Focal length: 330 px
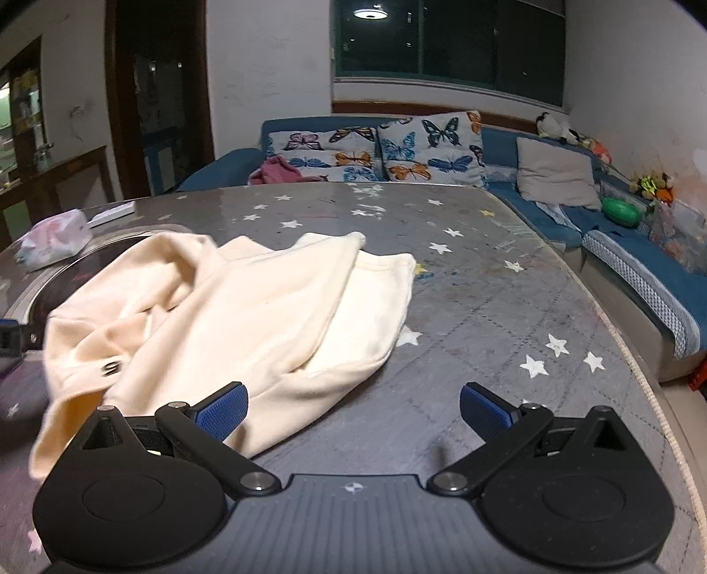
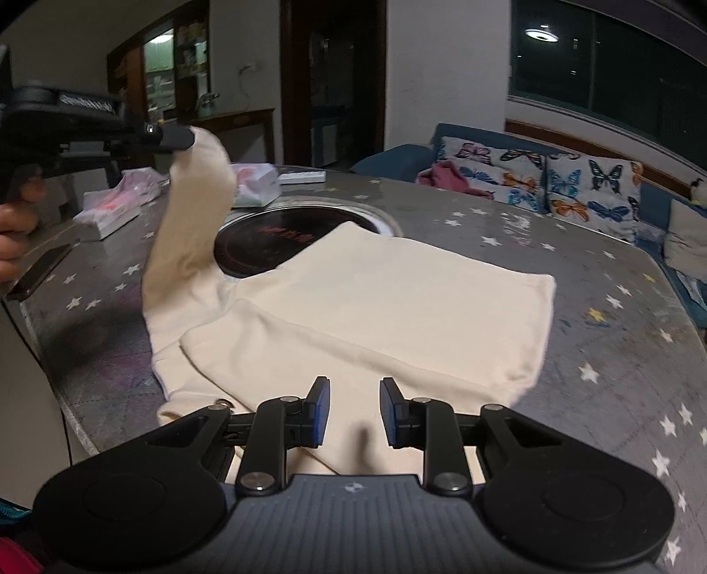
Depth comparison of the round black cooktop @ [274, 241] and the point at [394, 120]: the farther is the point at [394, 120].
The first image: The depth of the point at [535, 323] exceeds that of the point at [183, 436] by 19 cm.
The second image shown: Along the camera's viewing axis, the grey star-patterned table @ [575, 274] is 37 cm out.
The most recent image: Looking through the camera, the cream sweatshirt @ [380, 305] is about 30 cm away.
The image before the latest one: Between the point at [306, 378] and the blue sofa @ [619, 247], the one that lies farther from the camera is the blue sofa @ [619, 247].
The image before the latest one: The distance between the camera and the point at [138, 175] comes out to 204 cm.
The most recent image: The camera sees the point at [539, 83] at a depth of 180 cm.
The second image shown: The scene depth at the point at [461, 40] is 142 cm.
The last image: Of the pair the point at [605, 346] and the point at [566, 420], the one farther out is the point at [605, 346].
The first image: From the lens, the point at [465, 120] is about 158 cm away.
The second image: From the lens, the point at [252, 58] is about 199 cm away.
